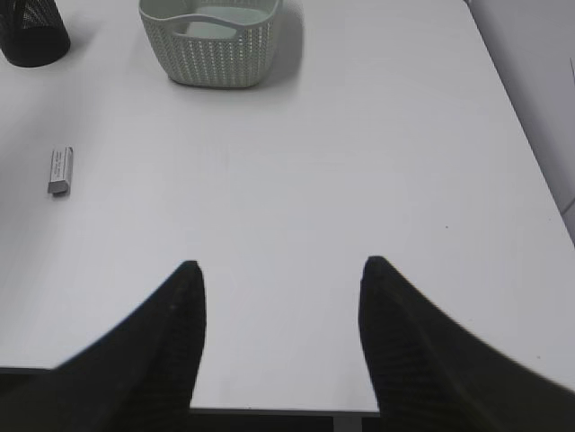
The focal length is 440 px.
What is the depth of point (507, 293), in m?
0.365
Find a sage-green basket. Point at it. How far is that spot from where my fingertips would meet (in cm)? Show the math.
Where the fingertips would meet: pixel (285, 292), depth ≈ 12.1 cm
Sage-green basket: pixel (211, 40), depth ≈ 45.6 cm
Forward = object depth - fingertip depth = 45.6 - 12.1 = 33.5 cm
Right of the fingertips ≈ -7.9 cm
Down from the fingertips ≈ -18.9 cm
Total distance = sqrt(forward^2 + right^2 + down^2) = sqrt(33.5^2 + (-7.9)^2 + (-18.9)^2) = 39.3 cm
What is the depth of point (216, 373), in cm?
31.9
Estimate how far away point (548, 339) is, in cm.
34.2
